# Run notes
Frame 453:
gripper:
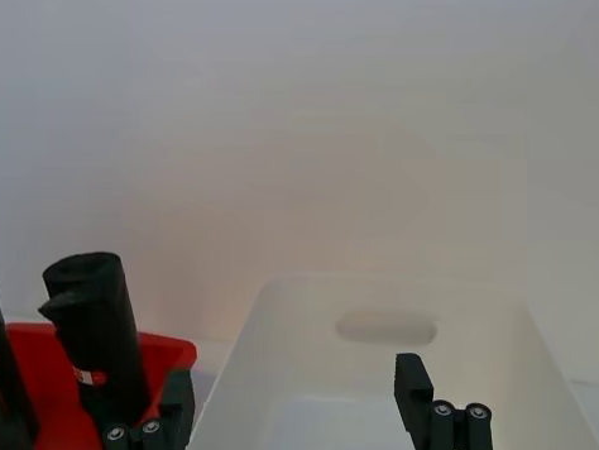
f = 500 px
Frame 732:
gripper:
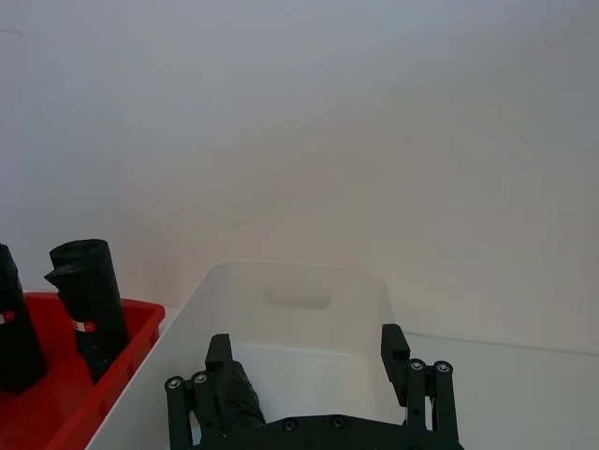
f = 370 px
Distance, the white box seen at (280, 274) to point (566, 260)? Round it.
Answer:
33 cm
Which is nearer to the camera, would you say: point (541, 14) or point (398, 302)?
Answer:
point (541, 14)
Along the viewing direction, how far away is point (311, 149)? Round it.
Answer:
41 cm
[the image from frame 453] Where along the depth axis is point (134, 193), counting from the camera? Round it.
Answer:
45 cm
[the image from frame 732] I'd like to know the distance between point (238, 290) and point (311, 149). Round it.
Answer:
18 cm
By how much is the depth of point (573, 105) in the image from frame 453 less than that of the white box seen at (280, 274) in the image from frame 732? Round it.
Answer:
8 cm
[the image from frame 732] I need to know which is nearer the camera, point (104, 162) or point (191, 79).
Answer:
point (191, 79)
